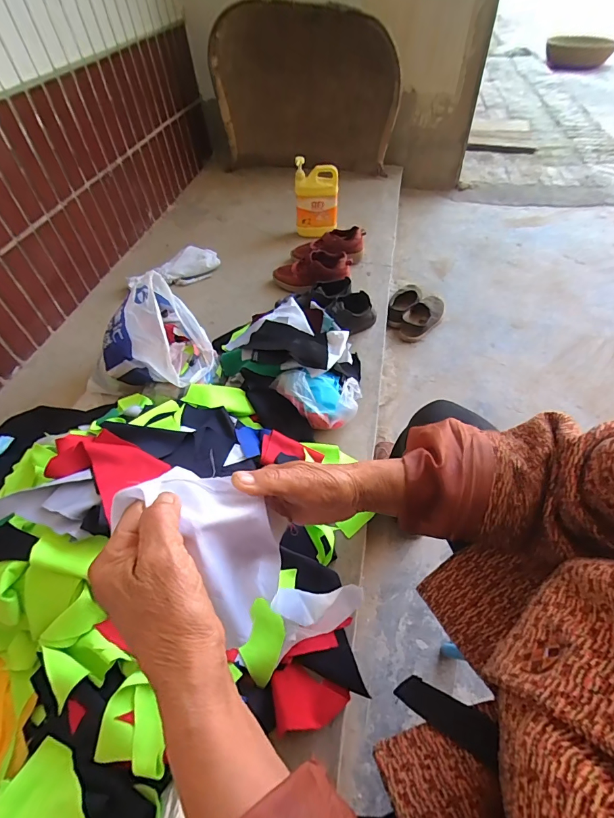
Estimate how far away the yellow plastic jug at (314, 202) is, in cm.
132.5
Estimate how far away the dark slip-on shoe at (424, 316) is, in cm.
123.1
